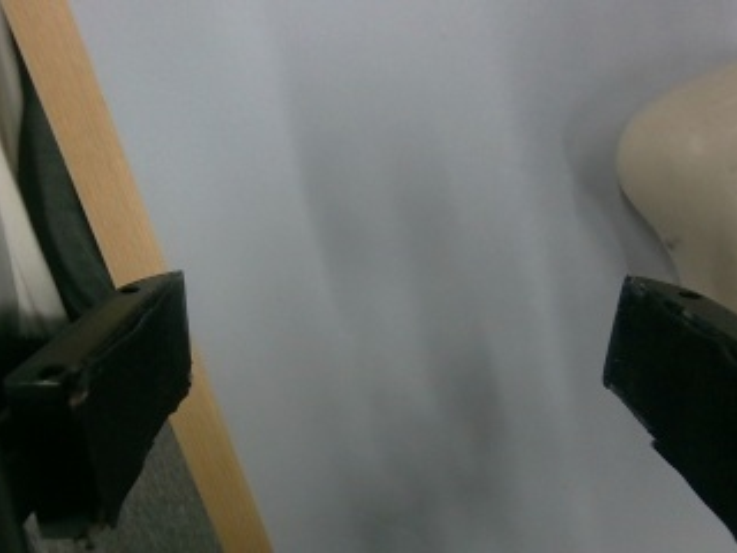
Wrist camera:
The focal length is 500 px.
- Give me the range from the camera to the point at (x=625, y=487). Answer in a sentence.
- Looking through the camera, the point at (x=625, y=487) is about 173 mm away.
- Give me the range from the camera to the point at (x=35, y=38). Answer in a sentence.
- Looking through the camera, the point at (x=35, y=38) is about 151 mm away.
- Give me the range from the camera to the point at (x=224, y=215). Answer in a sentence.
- Looking through the camera, the point at (x=224, y=215) is about 160 mm away.
